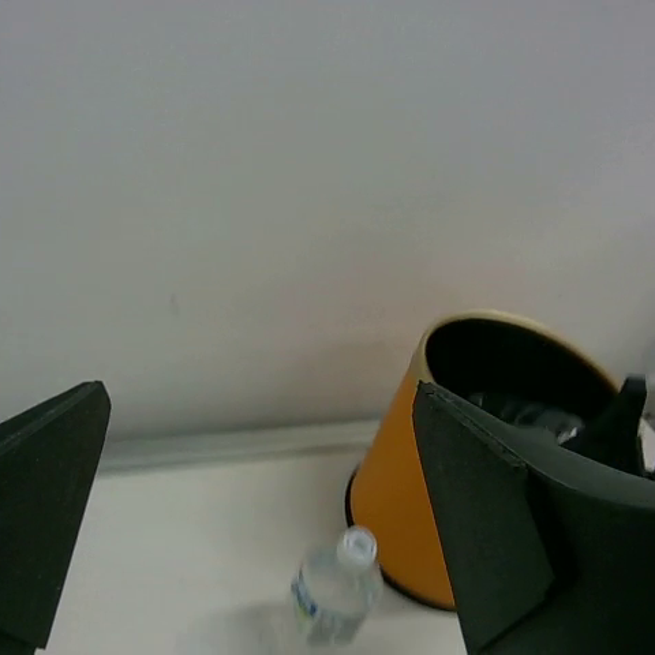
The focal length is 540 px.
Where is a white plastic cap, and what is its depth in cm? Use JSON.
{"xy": [358, 546], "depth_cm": 43.6}
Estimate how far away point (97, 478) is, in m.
0.66
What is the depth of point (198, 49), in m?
0.47
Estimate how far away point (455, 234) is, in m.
0.66
